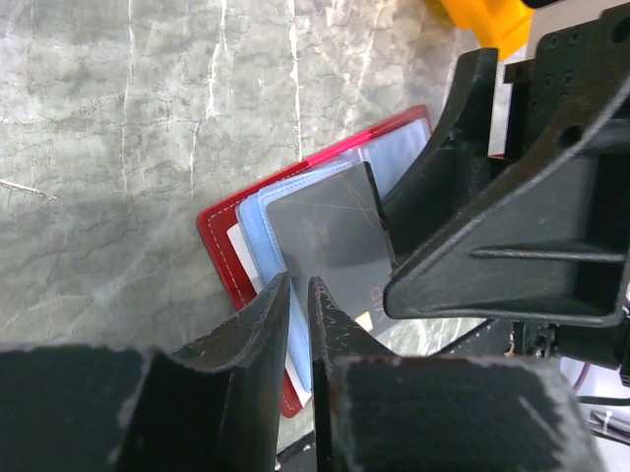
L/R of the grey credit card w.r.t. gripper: Right.
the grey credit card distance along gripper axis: 0.031 m.
